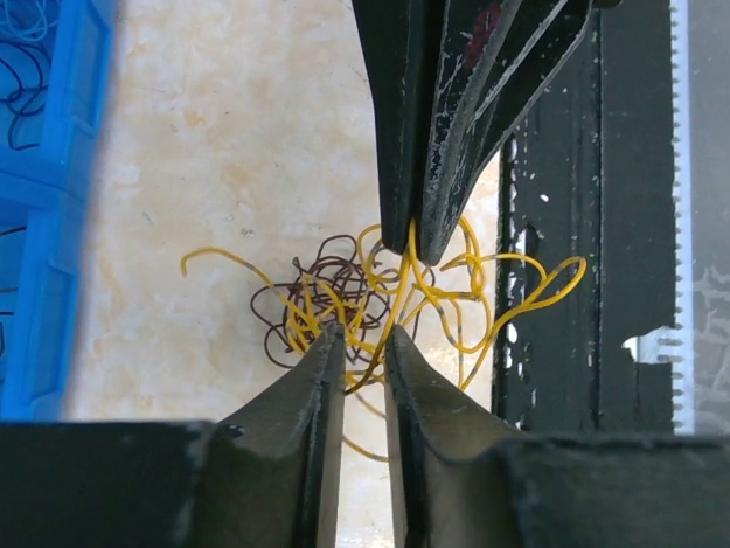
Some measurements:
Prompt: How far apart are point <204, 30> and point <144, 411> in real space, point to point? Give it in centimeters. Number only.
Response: 25.3

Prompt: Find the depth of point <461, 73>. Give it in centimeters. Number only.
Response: 10.0

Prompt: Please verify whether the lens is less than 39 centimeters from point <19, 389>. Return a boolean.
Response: true

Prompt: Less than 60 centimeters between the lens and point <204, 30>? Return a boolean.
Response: true

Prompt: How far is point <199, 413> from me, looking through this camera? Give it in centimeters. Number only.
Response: 31.1

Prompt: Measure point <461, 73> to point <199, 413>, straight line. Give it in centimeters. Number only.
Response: 27.4

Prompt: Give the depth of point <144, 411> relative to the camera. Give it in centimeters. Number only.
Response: 30.9

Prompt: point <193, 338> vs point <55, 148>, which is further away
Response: point <193, 338>

